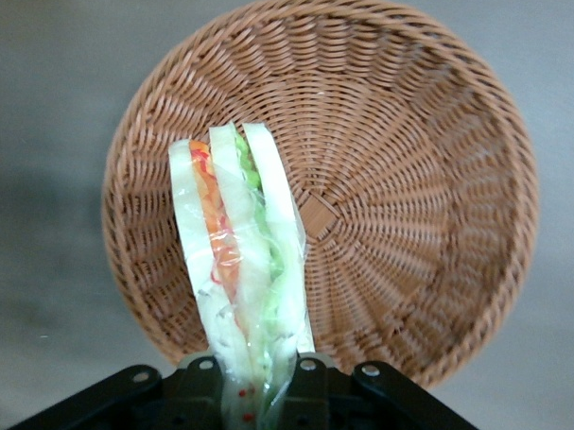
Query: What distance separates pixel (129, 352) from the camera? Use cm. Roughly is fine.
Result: 32
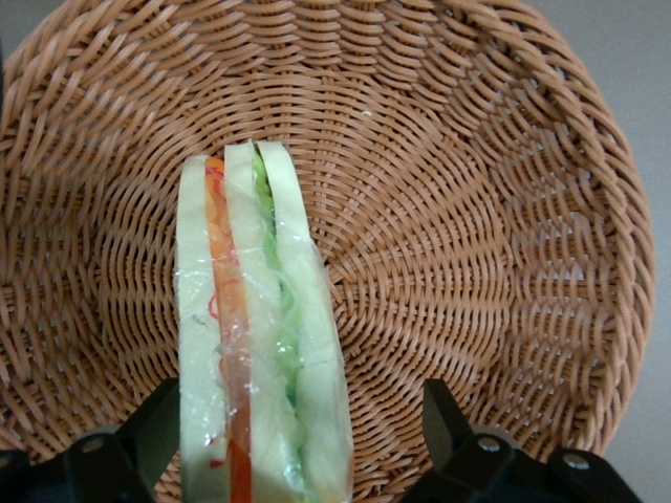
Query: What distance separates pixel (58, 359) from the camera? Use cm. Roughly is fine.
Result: 20
